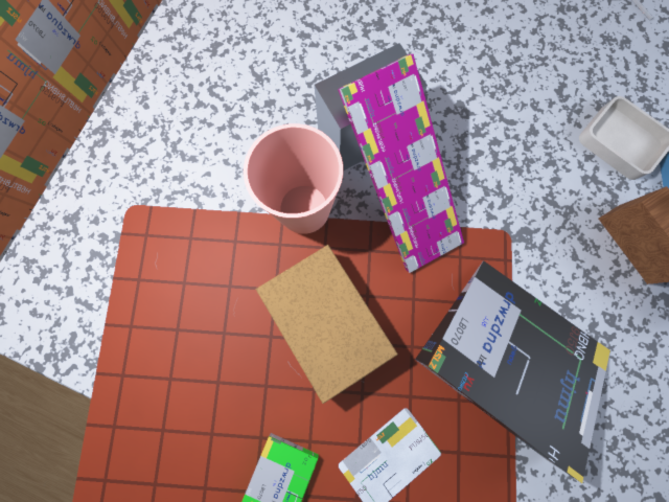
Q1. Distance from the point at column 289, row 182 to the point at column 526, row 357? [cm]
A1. 28.7 centimeters

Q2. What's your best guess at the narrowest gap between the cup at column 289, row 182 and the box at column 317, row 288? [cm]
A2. 2.3 centimeters

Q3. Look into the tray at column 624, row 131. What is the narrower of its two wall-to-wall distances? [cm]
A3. 5.7 centimeters

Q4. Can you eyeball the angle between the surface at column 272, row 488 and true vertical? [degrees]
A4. 90°

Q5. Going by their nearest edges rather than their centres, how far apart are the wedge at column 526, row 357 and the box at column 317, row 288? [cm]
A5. 2.6 centimeters

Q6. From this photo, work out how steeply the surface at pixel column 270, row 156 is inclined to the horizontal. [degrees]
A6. 83°

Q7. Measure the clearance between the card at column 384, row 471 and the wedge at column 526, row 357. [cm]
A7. 4.3 centimeters

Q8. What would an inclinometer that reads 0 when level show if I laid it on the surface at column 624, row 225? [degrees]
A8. 90°

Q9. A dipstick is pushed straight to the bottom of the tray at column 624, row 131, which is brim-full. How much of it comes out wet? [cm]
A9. 1.5 centimeters

